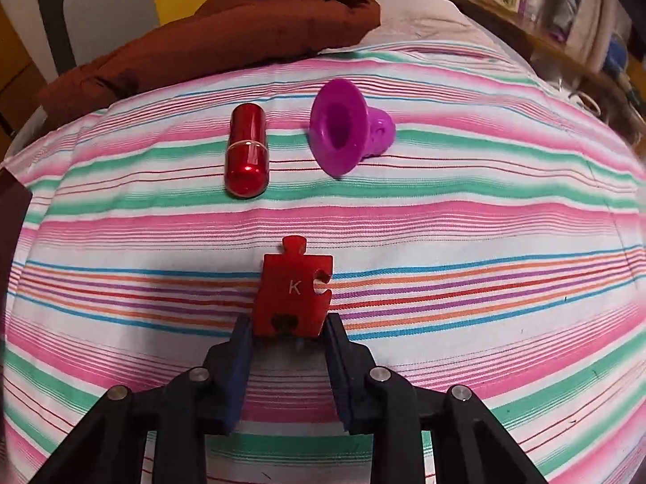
Let's figure out how wide the red capsule-shaped cylinder at pixel (247, 155) is. Report lengths in metres.
My estimate is 0.025m.
How far is the striped bedsheet at pixel (468, 229) from me, looking through this camera? Report lengths in metres.
Roughly 0.131m from the viewpoint.
